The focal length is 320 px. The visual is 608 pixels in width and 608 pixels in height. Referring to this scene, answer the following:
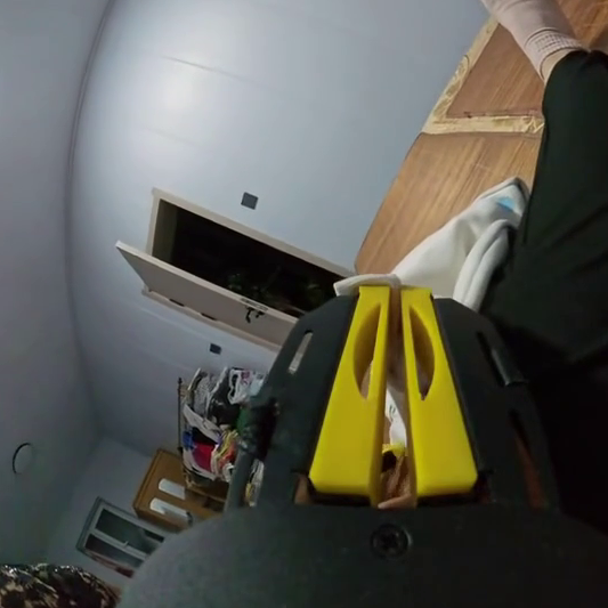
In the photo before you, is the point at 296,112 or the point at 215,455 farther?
the point at 215,455

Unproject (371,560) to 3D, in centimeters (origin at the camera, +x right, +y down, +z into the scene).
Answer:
(0.8, 4.3, 4.3)

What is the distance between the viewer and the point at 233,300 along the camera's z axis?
8.190 feet

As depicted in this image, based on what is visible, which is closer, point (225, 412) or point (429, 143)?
point (429, 143)

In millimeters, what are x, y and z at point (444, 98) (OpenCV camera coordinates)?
(641, -1050, 1311)

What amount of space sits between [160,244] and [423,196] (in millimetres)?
2879

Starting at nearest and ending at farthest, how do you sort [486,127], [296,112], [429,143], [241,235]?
[486,127]
[429,143]
[296,112]
[241,235]

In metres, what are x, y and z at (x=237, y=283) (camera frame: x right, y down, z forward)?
(-0.802, -0.243, 3.898)

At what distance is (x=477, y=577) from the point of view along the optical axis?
3.5cm

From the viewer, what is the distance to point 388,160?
2.138 m

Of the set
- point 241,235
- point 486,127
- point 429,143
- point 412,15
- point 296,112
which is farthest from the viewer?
point 241,235

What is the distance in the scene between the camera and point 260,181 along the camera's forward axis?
98.42 inches

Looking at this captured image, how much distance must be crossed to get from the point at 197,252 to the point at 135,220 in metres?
0.728

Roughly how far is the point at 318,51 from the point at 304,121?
51.5 cm

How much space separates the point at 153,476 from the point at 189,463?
158.6 cm

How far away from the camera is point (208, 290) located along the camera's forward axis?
8.414 feet

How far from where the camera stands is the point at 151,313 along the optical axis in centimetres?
354.2

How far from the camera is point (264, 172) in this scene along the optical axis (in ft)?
8.038

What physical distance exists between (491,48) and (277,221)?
2.026 metres

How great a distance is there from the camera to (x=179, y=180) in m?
2.660

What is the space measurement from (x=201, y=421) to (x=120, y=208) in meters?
2.323

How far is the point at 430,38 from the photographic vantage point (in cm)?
158.1

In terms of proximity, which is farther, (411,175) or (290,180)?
(290,180)
